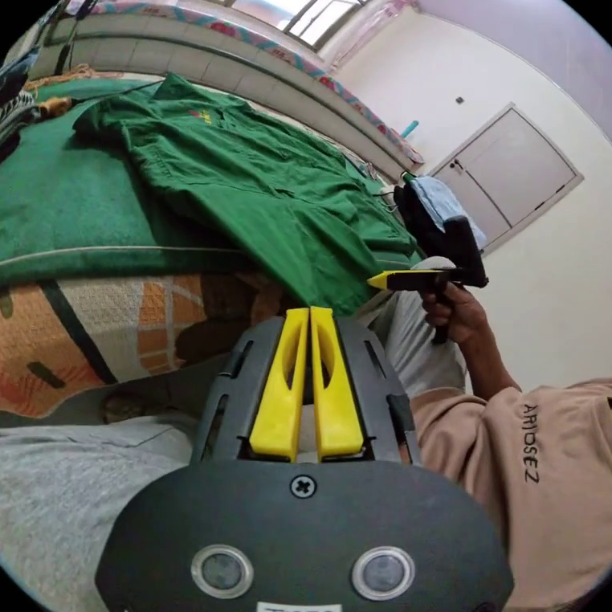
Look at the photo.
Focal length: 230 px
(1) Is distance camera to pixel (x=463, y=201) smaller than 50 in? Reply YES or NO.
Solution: NO
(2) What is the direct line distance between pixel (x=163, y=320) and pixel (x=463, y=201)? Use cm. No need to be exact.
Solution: 304 cm
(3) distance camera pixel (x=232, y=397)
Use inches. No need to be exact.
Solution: 3 in
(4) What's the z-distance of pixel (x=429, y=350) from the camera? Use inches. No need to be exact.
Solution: 15 in
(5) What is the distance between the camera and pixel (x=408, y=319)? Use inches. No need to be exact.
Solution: 18 in
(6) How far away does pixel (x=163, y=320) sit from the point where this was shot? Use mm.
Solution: 220 mm
